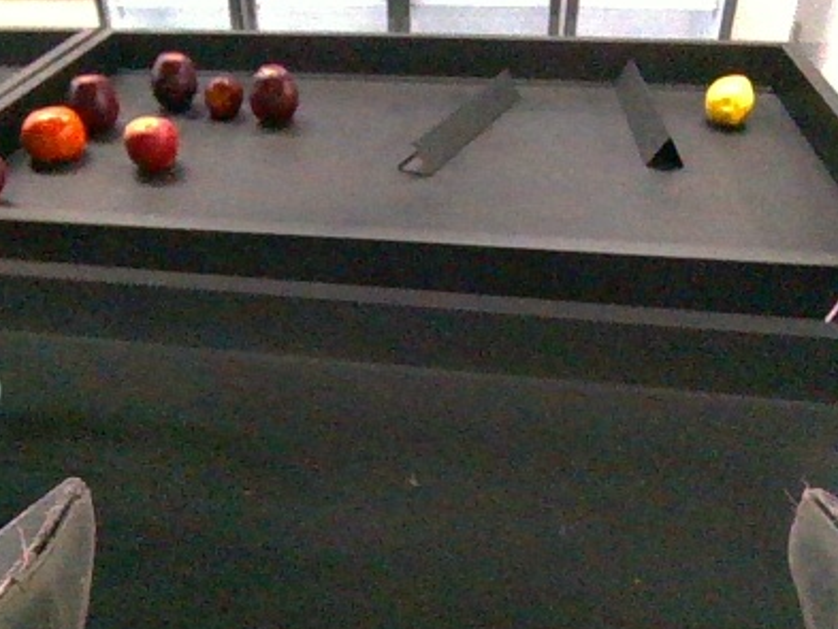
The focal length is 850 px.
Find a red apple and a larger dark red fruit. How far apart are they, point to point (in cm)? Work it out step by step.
Red apple: pixel (150, 135), depth ~ 118.0 cm
Larger dark red fruit: pixel (173, 71), depth ~ 135.7 cm
Difference across the image ~ 14.3 cm
Depth difference = 135.7 - 118.0 = 17.7 cm
Total distance = sqrt(difference across the image**2 + depth difference**2) = sqrt(14.3**2 + 17.7**2) = 22.8 cm
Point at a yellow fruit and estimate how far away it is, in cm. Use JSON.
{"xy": [728, 103], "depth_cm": 124.3}
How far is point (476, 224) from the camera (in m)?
1.03
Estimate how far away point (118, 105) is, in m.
1.33
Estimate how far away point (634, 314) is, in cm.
76.1
